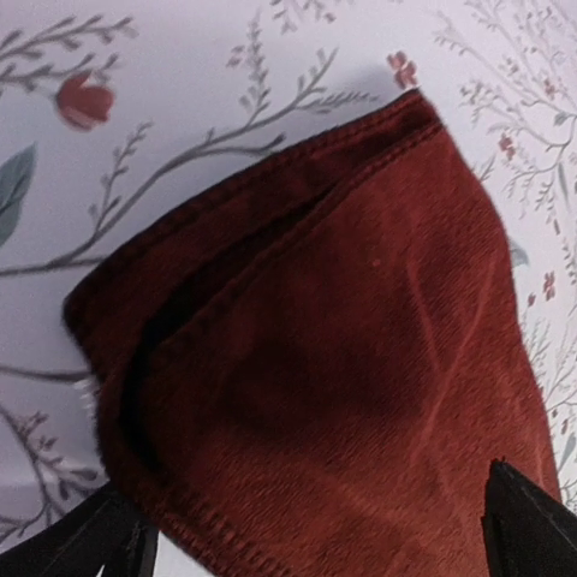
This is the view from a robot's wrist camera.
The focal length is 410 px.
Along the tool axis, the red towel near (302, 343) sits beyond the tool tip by 3.4 centimeters.
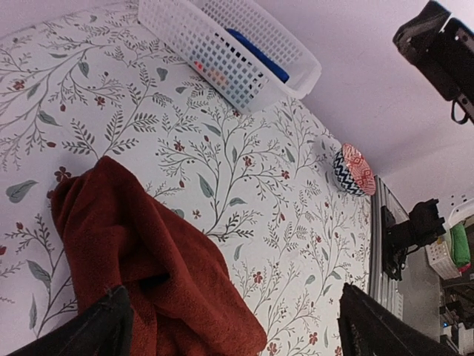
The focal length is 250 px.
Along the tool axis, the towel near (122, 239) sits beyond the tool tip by 6.6 centimeters.
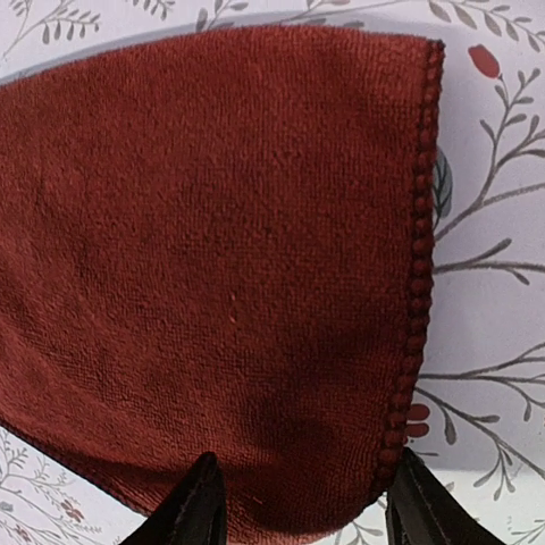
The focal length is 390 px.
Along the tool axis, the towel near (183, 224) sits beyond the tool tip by 3.0 centimeters.
